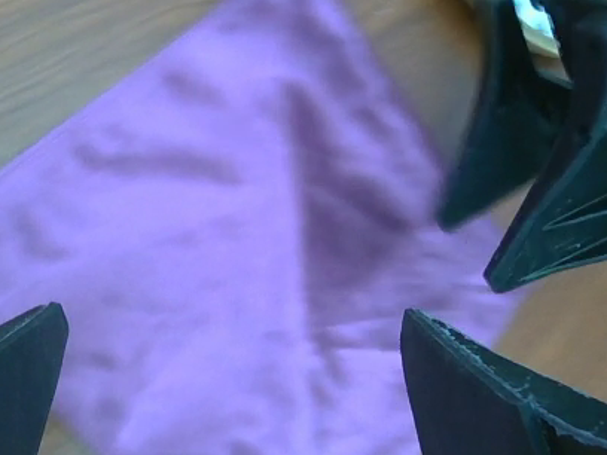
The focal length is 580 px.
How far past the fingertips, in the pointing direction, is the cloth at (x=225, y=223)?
11.6 cm
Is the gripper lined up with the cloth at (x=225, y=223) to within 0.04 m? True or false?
false
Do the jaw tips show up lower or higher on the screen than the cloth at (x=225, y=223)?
lower
